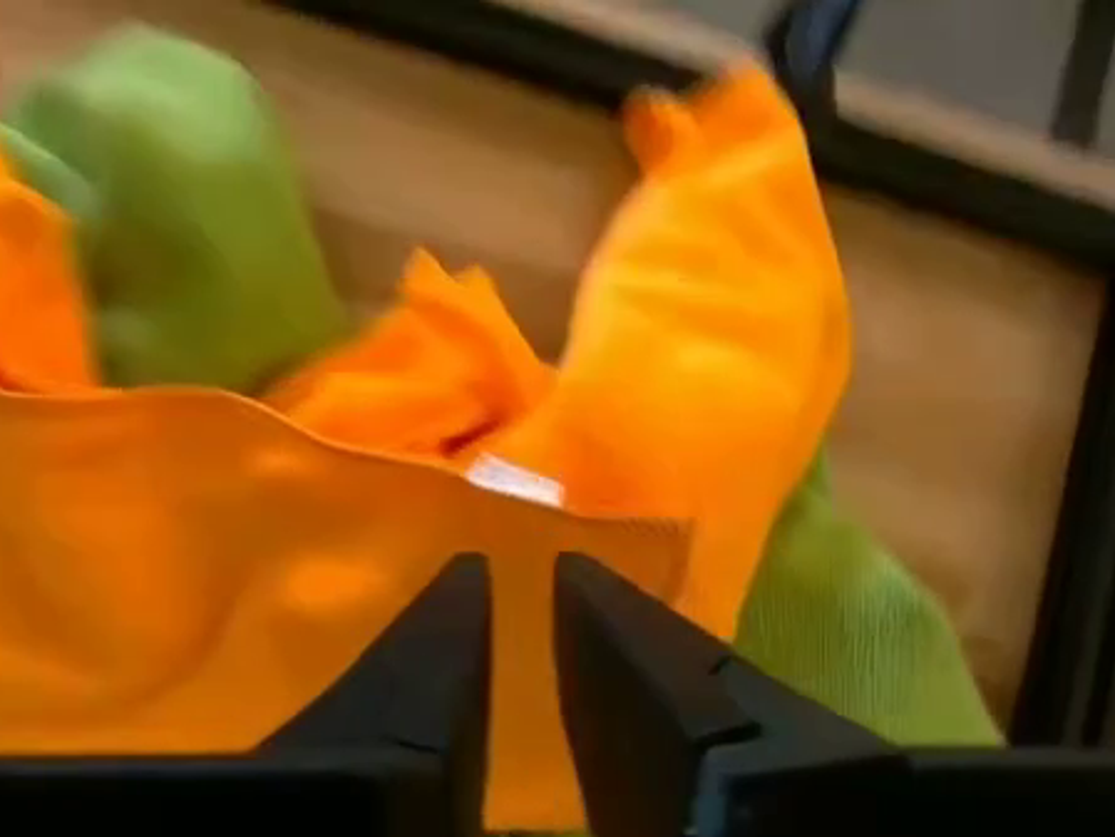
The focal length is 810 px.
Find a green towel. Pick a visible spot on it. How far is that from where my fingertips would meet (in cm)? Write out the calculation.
Where the fingertips would meet: at (533, 588), depth: about 10.9 cm
Green towel: at (137, 135), depth: about 21.8 cm
Forward = object depth - fingertip depth = 21.8 - 10.9 = 10.9 cm
Right of the fingertips: about -9.7 cm
Down from the fingertips: about -10.4 cm
Total distance = sqrt(forward^2 + right^2 + down^2) = sqrt(10.9^2 + (-9.7)^2 + (-10.4)^2) = 17.9 cm
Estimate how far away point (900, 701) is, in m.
0.213
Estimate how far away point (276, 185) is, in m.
0.238
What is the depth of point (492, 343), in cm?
24.7
